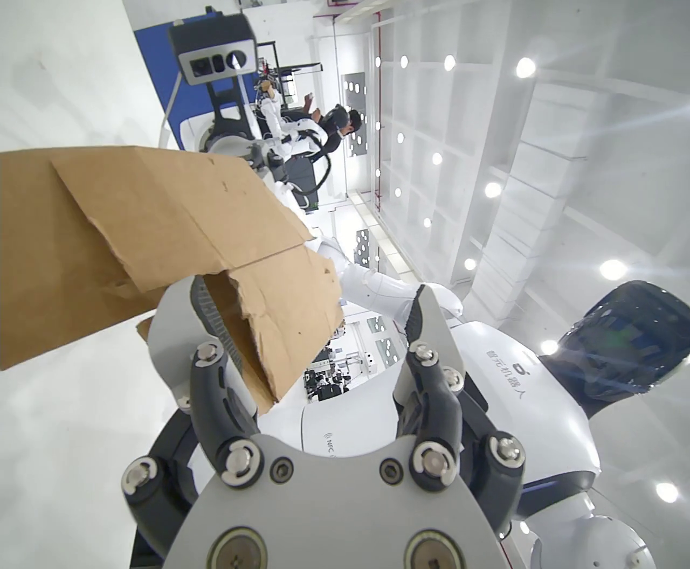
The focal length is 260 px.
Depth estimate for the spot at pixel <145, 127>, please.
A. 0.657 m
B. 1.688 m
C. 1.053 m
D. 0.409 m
D
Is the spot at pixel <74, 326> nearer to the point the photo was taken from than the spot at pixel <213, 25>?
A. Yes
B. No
A
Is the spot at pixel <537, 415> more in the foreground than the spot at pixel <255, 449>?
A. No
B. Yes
A
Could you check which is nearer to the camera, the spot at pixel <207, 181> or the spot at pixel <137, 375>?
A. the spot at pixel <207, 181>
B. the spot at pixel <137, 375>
A
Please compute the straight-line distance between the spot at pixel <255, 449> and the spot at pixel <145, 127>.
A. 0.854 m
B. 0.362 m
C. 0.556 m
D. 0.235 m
C
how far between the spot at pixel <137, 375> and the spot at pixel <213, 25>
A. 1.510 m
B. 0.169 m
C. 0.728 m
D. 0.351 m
D
